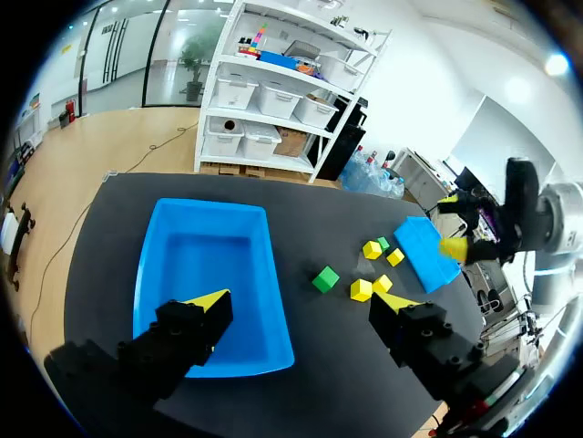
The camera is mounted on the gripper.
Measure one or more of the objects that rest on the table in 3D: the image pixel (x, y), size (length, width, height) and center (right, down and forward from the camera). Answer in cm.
1. green cube: [326, 278], [3.1, 2.7, 2.9], [5.5, 10.6, 31.3] cm

